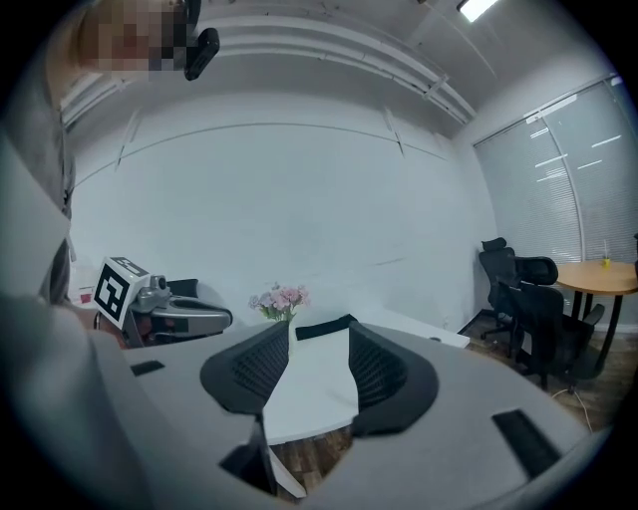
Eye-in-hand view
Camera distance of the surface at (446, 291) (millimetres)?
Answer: 1208 mm
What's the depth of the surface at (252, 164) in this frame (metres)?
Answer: 0.823 m
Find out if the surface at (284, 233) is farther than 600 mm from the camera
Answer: yep
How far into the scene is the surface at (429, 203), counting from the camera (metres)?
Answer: 1.208 m
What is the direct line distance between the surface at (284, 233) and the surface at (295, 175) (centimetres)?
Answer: 38.3 cm
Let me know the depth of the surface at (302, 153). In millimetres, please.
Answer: 913 mm
